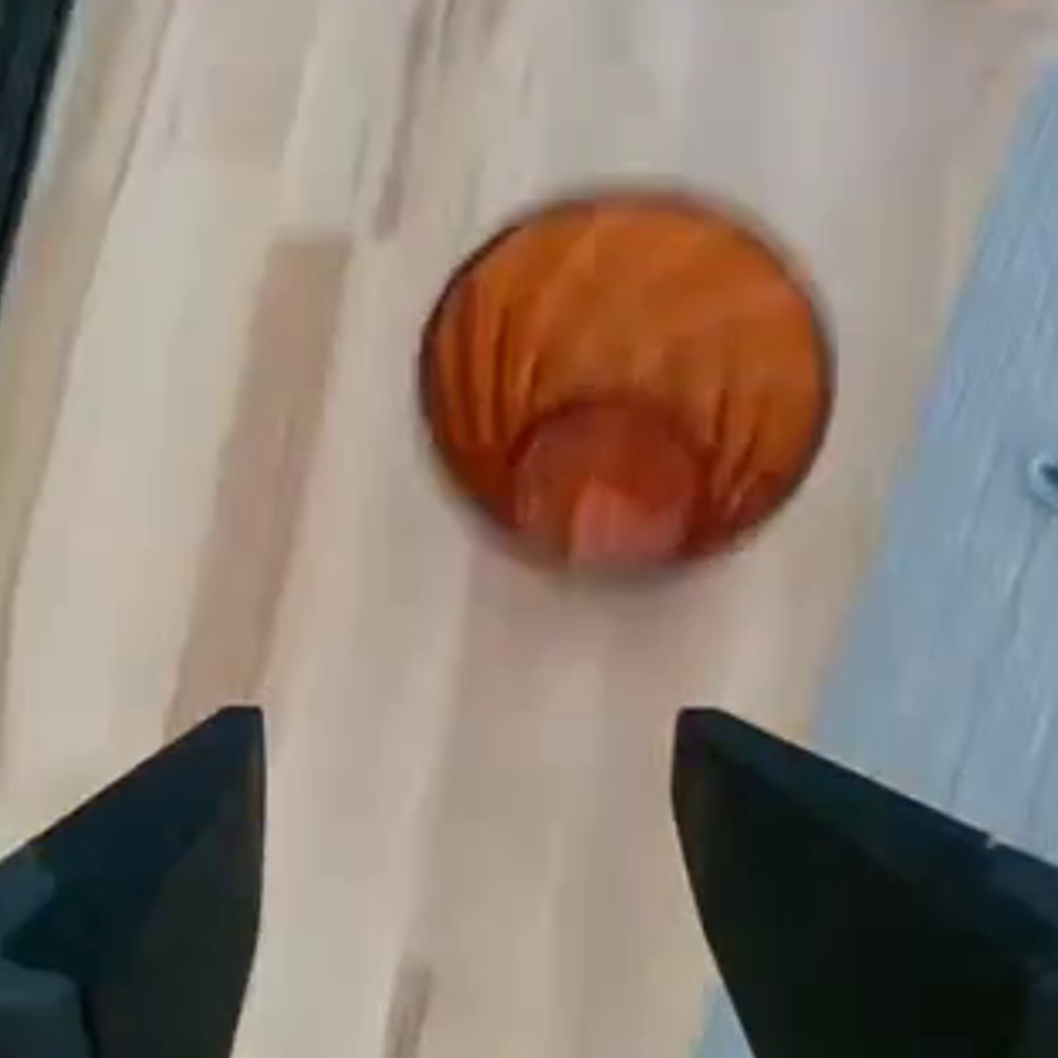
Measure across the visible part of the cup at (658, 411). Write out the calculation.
True size ≈ 8.5 cm
Edges: (491, 244), (766, 519)
Size in the image = √((766 − 491)² + (519 − 244)²) = 389 px
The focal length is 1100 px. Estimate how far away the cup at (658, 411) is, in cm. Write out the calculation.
Depth = focal length × true size / size in the image = 1100 × 8.5 / 389 = 24.0 cm
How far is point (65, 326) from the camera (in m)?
0.395
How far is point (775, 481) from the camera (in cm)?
23.0
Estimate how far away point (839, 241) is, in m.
0.354
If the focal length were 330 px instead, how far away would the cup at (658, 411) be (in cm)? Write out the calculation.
Depth = focal length × true size / size in the image = 330 × 8.5 / 389 = 7.2 cm
